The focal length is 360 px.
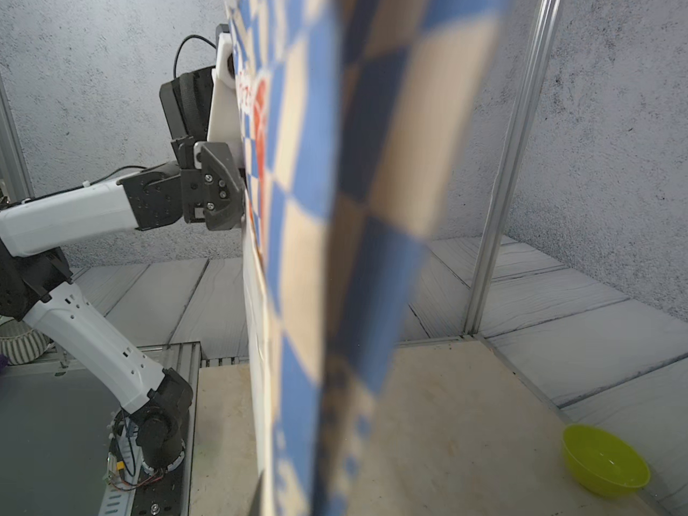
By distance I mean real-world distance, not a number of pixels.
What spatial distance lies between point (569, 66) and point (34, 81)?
94.0cm

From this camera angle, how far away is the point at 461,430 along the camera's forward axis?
676mm

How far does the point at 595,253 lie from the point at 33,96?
3.336 feet

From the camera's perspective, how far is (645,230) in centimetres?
66.4

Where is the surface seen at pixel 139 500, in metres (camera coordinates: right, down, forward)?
(-0.300, 0.331, 0.480)

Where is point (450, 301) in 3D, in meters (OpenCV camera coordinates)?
(0.249, 0.100, 0.930)

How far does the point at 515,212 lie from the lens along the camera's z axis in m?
0.89

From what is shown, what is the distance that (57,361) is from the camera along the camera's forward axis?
695mm

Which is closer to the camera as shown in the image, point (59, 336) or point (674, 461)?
point (59, 336)

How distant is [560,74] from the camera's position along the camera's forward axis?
0.76 meters

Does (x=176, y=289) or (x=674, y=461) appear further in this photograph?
(x=176, y=289)

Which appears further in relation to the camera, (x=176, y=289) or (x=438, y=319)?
(x=438, y=319)

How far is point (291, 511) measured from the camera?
6.8cm

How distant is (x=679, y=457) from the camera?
59.7 cm

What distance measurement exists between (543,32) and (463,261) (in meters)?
0.44

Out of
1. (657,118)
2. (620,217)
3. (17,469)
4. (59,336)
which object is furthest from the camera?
(620,217)

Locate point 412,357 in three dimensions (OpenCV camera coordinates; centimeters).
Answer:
(14.5, 20.9, 84.1)

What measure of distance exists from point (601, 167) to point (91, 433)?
0.99 meters

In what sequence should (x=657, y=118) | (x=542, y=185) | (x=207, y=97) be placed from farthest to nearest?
(x=542, y=185), (x=657, y=118), (x=207, y=97)

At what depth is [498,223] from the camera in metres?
0.89

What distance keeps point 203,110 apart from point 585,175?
2.281 ft

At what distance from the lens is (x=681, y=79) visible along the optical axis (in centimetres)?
60.5

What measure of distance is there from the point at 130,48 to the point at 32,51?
6.01 inches
